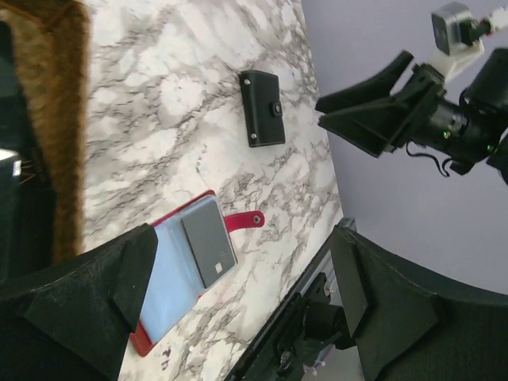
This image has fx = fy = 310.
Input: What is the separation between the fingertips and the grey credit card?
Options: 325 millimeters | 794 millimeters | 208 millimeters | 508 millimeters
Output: 208 millimeters
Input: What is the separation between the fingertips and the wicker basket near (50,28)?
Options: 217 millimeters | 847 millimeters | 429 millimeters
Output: 217 millimeters
